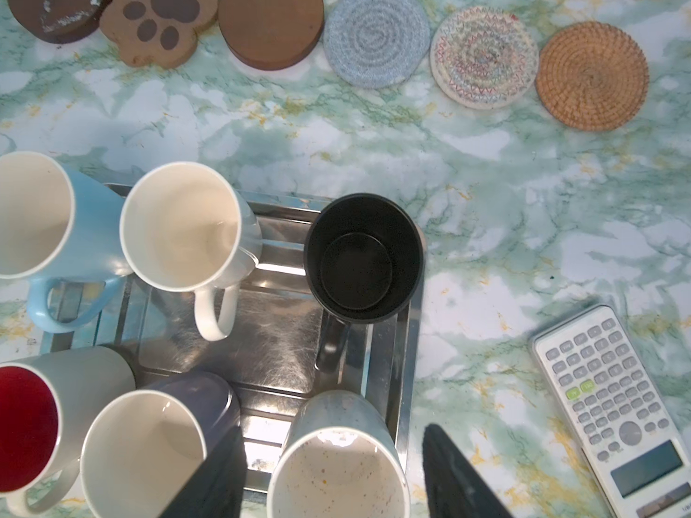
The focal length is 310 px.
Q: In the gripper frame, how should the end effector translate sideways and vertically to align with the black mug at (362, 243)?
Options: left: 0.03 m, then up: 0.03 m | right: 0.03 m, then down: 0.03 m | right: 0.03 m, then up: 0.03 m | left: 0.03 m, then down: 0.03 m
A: right: 0.03 m, then down: 0.03 m
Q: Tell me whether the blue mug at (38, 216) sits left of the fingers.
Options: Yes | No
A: Yes
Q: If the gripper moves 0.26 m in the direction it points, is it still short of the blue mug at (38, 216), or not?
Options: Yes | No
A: No
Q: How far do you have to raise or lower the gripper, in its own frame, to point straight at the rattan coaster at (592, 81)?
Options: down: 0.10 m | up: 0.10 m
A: up: 0.10 m
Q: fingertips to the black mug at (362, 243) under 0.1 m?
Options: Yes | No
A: No
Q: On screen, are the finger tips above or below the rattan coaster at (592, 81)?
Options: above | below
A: below
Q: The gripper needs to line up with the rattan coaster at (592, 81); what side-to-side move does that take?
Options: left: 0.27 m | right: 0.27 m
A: right: 0.27 m
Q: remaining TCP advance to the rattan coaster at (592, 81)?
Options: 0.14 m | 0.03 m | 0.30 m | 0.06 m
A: 0.30 m
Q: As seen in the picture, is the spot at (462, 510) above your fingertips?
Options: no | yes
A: no
